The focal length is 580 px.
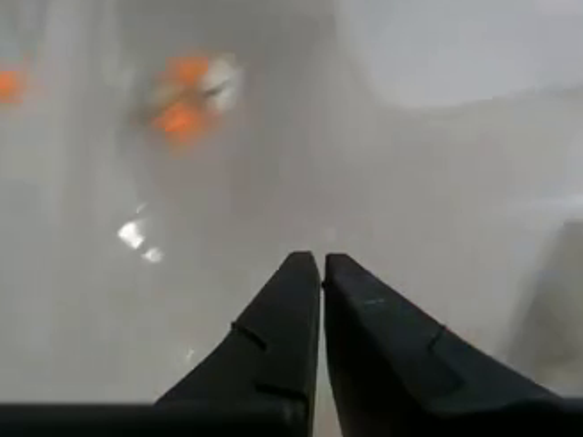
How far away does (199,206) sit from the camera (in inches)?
10.95

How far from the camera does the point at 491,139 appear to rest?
0.308 m

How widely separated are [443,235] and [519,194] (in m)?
0.049

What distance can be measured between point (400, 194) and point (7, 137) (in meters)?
0.210

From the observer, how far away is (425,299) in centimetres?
25.1

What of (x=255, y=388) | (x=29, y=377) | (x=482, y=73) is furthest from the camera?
(x=482, y=73)

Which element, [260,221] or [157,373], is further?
[260,221]

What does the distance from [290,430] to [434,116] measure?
0.990 feet

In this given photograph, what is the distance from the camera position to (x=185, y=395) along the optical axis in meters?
0.060

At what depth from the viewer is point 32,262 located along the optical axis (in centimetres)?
25.8

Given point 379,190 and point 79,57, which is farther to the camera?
point 79,57

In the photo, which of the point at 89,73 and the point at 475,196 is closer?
the point at 475,196

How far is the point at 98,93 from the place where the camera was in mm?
327

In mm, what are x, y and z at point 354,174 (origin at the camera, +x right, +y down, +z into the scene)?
(32, -22, 292)

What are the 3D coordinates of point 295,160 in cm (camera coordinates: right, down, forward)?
(0.2, -3.0, 29.8)

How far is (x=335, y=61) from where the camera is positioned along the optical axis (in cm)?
34.6

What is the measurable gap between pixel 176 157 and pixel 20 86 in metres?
0.114

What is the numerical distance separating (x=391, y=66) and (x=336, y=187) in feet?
0.304

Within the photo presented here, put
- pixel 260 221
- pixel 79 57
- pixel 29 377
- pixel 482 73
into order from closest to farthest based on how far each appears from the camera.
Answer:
pixel 29 377 → pixel 260 221 → pixel 482 73 → pixel 79 57

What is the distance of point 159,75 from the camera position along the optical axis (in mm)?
336

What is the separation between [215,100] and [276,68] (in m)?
0.049

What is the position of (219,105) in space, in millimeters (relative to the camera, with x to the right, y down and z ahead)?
(-40, -62, 315)

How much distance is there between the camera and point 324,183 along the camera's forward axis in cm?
28.8
